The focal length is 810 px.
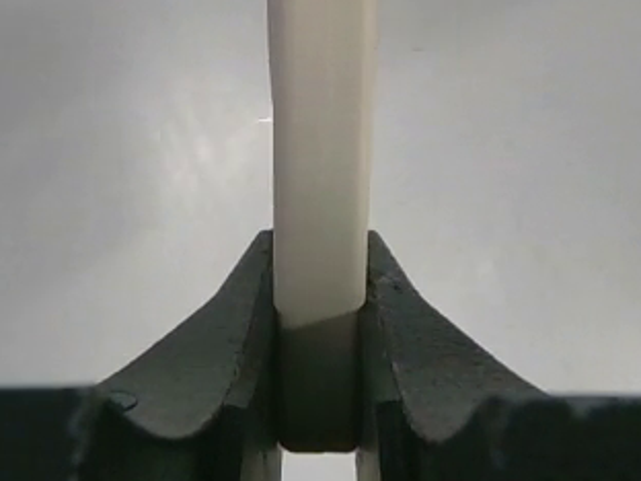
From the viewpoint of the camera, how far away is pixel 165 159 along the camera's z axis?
11.12 inches

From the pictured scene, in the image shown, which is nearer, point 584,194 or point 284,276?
point 284,276

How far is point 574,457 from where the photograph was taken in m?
0.034

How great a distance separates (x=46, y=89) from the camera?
0.872 ft

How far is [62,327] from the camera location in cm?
27.6

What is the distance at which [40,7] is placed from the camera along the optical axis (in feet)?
0.860

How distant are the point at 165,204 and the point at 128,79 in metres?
0.045

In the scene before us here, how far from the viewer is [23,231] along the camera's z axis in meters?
0.268

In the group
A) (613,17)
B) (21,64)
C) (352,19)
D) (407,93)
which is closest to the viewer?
(352,19)

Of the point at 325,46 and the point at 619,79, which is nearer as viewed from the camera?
the point at 325,46

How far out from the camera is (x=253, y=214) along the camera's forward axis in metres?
0.296

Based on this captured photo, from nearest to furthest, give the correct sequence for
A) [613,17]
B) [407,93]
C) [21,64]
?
[21,64] < [407,93] < [613,17]

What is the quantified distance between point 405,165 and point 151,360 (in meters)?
0.237

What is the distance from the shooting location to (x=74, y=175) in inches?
10.71

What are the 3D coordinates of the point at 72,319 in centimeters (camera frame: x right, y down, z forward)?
(-8.4, 2.6, 27.7)

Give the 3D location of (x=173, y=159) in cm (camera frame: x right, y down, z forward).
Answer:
(-5.2, -2.9, 28.4)

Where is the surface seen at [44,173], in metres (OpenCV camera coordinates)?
(-0.092, -0.023, 0.268)

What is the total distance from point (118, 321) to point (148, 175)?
0.168ft

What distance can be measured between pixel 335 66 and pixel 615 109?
0.964ft

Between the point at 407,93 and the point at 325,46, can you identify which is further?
the point at 407,93

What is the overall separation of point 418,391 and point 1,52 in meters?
0.227

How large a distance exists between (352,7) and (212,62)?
0.205 meters

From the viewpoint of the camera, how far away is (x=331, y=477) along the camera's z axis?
318 mm
